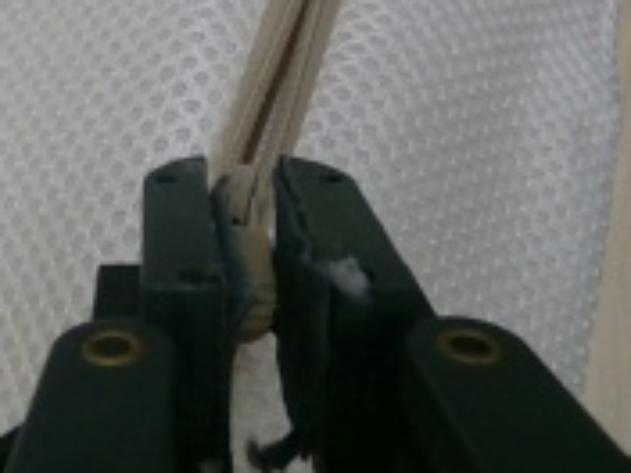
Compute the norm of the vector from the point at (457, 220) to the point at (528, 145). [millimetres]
My estimate is 26 mm.

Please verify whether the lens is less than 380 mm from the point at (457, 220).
Yep.

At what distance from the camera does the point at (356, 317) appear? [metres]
The depth is 0.080 m.

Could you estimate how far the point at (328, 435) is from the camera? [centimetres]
8.2 cm or so.

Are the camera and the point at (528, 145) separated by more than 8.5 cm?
Yep.

